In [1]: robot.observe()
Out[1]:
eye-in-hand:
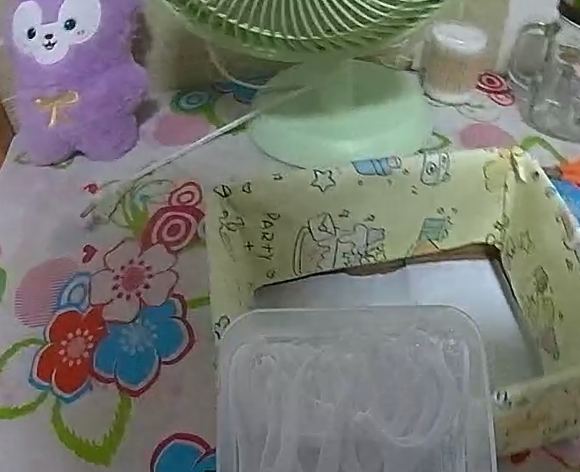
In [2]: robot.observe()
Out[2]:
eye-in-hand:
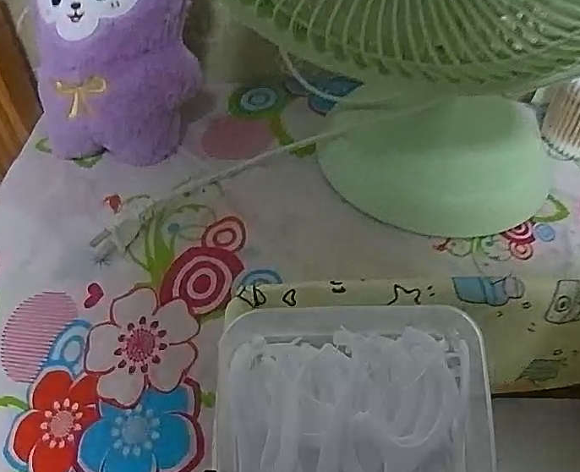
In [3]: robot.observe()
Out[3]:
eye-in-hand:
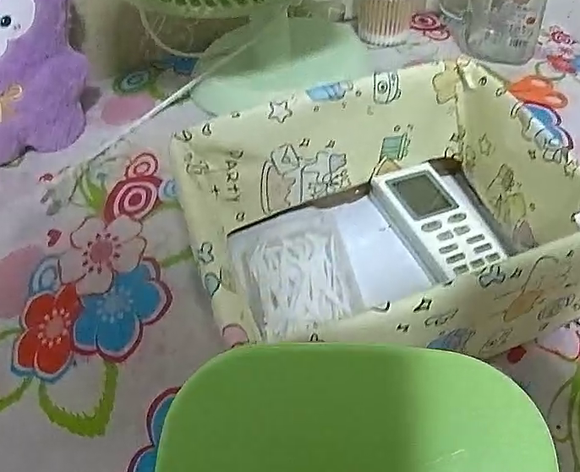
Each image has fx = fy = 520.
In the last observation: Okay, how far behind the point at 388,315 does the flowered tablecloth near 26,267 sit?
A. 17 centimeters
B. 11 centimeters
A
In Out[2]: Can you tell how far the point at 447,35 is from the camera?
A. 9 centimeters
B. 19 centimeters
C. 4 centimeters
B
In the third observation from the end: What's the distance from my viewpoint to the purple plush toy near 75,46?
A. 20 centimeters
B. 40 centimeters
B
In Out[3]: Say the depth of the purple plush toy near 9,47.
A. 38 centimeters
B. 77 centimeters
A
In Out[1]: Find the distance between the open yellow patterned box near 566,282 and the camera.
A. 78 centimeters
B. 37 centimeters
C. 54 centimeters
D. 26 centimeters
D
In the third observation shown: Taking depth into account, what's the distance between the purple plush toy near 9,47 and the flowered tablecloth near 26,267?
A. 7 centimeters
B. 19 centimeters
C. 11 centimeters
B
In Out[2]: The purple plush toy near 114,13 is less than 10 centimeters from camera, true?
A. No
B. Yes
A
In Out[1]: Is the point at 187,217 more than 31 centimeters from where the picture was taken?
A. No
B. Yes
B
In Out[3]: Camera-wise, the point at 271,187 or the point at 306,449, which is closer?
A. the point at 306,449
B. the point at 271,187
A
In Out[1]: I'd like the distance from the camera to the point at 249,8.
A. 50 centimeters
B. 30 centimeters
B
